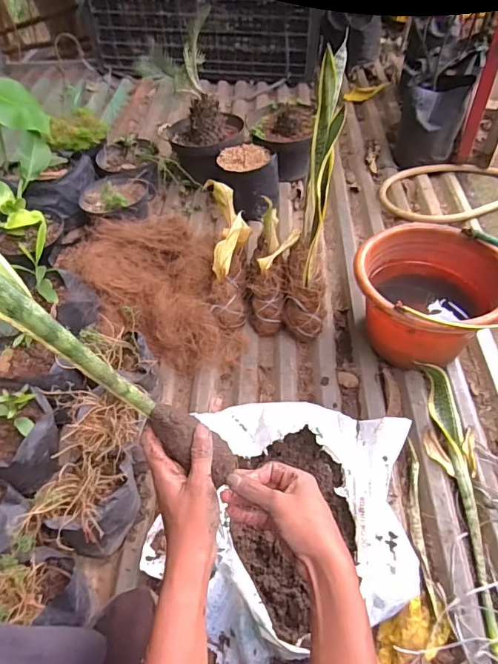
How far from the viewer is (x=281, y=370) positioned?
929 mm

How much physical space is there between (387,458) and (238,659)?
356mm

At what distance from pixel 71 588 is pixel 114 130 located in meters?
1.442

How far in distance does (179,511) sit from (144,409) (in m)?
0.103

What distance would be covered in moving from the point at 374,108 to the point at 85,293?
1.275 meters

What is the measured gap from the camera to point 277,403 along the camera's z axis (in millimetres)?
846

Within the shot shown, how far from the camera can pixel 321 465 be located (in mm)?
773

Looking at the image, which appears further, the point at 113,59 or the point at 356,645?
the point at 113,59

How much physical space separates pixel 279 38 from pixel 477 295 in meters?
1.322

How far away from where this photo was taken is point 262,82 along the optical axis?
1.785 metres

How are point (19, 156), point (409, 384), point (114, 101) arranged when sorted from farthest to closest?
point (114, 101), point (19, 156), point (409, 384)

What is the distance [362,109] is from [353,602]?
162.9 cm

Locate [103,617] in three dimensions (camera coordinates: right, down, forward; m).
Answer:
(-0.199, 0.391, 0.627)

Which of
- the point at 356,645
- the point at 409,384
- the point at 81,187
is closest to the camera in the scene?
the point at 356,645

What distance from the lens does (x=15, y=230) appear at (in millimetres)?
979

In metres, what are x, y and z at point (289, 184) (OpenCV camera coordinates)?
(0.118, -0.432, 1.344)

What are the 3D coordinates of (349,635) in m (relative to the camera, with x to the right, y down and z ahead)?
(0.084, 0.254, 0.384)

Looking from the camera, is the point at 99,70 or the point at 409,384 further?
the point at 99,70

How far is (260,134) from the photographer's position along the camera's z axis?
4.146 feet

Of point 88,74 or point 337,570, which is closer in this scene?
point 337,570

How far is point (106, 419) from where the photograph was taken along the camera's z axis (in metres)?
0.770

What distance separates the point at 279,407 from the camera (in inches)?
32.85

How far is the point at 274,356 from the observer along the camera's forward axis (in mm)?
958
